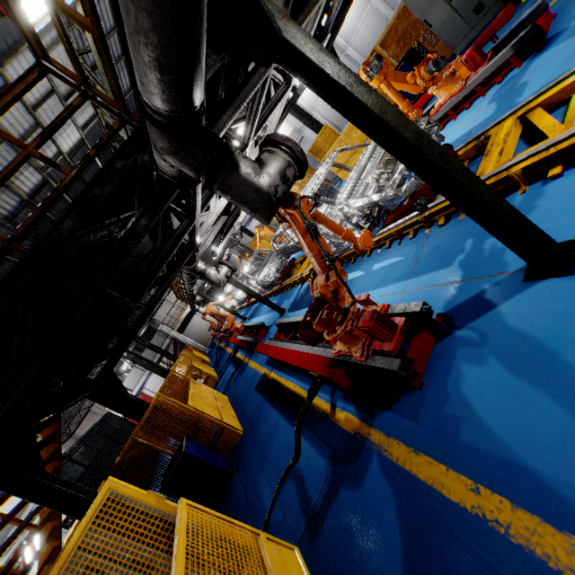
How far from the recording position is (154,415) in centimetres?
655

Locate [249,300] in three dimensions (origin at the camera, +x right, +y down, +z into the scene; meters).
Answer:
(-2.60, 0.89, 19.61)

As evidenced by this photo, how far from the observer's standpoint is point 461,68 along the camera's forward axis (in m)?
5.56

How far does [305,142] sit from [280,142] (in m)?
39.6

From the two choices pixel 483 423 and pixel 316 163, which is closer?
pixel 483 423

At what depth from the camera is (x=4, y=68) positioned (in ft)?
22.0

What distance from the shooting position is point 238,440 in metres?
6.99

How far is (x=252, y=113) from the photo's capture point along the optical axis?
5.38 meters

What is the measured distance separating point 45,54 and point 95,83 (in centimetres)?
679

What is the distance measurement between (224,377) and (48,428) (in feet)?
26.0

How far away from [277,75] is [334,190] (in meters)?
2.94

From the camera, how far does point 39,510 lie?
535 cm

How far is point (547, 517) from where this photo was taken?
1.69 m

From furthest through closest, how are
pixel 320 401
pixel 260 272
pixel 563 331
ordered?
pixel 260 272 > pixel 320 401 > pixel 563 331

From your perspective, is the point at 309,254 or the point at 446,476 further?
the point at 309,254

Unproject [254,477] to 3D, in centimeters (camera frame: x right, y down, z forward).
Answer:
(-60, 345, 523)

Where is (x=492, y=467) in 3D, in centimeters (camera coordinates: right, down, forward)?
(148, 130, 207)

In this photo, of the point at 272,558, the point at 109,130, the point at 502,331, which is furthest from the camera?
the point at 109,130

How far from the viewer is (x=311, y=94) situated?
1242 inches

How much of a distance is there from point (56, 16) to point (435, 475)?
5363mm

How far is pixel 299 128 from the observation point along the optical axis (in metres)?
36.5

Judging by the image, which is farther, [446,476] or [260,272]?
[260,272]

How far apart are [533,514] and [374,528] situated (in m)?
1.38
